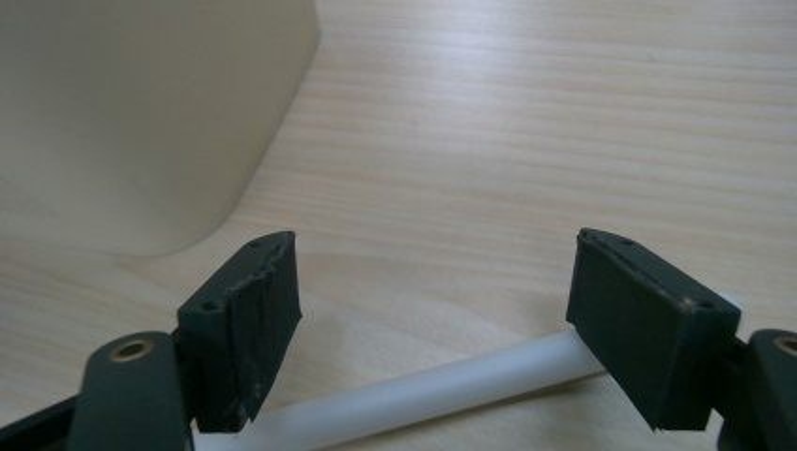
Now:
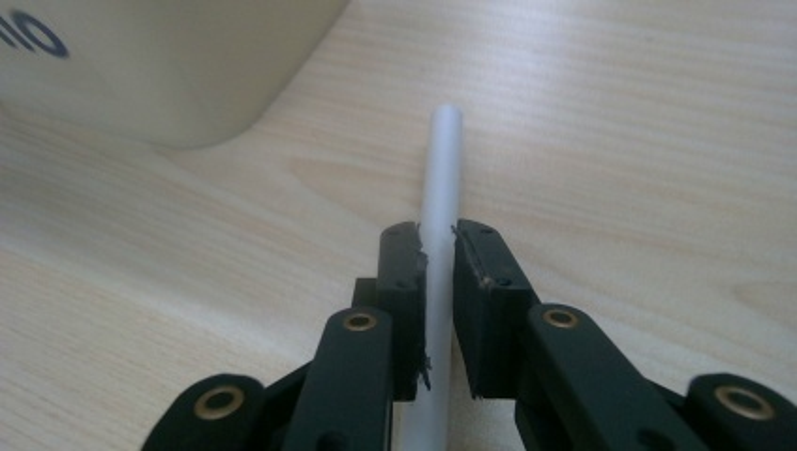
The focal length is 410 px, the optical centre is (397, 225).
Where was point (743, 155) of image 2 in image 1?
[780, 184]
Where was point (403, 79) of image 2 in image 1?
[394, 137]
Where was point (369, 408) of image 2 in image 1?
on the gripper
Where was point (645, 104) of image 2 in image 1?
[663, 136]
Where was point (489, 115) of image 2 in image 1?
[499, 170]
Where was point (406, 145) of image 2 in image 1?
[415, 220]
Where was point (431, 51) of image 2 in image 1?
[419, 99]
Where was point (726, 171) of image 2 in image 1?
[768, 207]
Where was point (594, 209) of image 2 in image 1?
hidden
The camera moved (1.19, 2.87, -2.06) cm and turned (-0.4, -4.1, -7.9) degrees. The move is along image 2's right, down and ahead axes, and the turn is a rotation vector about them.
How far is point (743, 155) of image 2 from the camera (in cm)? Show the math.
In image 1: (780, 184)
Lens distortion: small
Corrected for the turn = (780, 184) rotated by (0.4, 4.1, 7.9) degrees = (841, 237)
Shift in x = 841 − 743 = 98 px
Pixels from centre = 841 − 397 = 444 px
Depth = (focal length × move right − pixels from centre × move ahead) ÷ shift = (410 × 1.19 − 444 × (-2.06)) ÷ 98 = (487.9 − (-914.64)) ÷ 98 = 1402.54 ÷ 98 = 14.3 cm
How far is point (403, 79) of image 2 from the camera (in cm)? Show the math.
In image 1: (394, 137)
Lens distortion: small
Corrected for the turn = (394, 137) rotated by (0.4, 4.1, 7.9) degrees = (436, 136)
Shift in y = 136 − 79 = 57 px
Pixels from centre = 136 − 225 = -89 px
Depth = (focal length × move down − pixels from centre × move ahead) ÷ shift = (410 × 2.87 − (-89) × (-2.06)) ÷ 57 = (1176.7 − 183.34) ÷ 57 = 993.36 ÷ 57 = 17.4 cm
